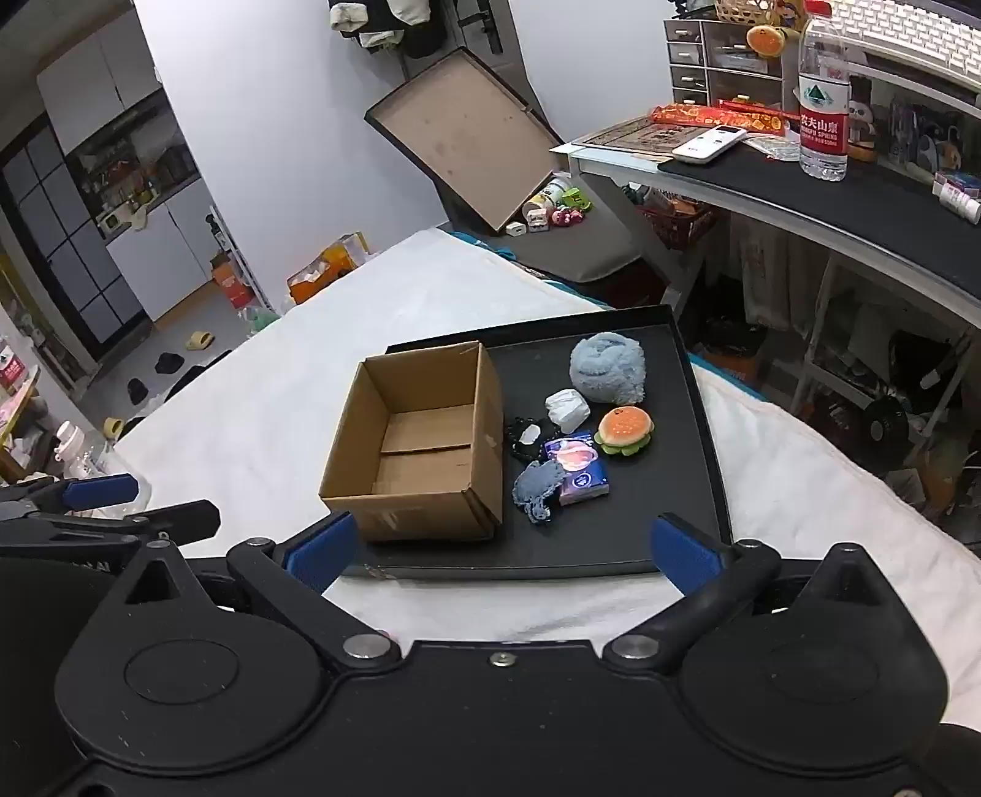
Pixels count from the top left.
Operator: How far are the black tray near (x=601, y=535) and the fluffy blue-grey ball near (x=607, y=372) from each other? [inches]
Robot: Just about 6.9 inches.
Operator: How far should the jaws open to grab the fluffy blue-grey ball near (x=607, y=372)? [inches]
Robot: About 3.3 inches across.
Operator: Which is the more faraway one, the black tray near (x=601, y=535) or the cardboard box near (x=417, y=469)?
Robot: The cardboard box is more distant.
